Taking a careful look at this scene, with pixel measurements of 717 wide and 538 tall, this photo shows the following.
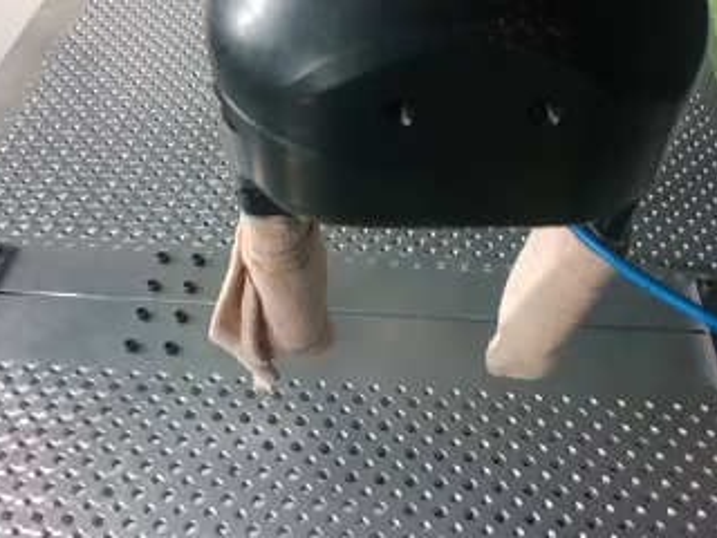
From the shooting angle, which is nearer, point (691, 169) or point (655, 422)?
point (655, 422)

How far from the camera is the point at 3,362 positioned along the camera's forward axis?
1.713 feet

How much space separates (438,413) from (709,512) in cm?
18.8

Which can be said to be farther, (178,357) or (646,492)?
(178,357)

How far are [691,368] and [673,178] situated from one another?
0.217 meters

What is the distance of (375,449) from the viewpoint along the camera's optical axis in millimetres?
470

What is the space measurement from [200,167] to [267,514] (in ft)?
1.152

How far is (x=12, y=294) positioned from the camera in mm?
564

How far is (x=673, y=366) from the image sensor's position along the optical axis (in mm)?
509

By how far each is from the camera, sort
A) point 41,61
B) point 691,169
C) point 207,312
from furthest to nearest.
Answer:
point 41,61, point 691,169, point 207,312

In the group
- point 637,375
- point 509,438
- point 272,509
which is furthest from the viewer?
point 637,375

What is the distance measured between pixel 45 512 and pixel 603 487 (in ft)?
1.207

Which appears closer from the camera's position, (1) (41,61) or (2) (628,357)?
(2) (628,357)

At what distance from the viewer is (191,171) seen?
0.659m

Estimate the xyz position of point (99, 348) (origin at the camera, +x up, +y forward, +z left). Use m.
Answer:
(-0.061, 0.529, 0.198)

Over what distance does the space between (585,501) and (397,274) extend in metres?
0.230

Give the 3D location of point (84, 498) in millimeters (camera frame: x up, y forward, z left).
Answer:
(-152, 452, 181)

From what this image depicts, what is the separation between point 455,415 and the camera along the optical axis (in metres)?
0.485

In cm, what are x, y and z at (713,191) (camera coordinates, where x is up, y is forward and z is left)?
(7.2, 63.1, -33.2)

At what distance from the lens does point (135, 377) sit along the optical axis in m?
0.514

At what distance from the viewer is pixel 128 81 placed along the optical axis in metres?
0.751

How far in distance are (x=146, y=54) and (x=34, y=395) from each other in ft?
1.431

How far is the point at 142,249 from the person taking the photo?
594 mm
